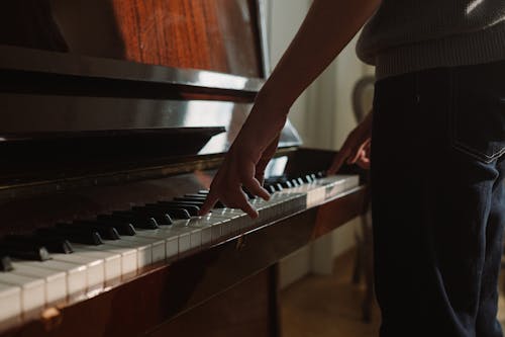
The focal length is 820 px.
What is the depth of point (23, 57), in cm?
97.4
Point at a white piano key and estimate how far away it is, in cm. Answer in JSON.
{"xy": [71, 272], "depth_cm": 76.5}
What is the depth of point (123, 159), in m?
1.073
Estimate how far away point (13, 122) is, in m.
0.942
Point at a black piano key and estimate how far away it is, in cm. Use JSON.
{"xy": [44, 242], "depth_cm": 82.9}
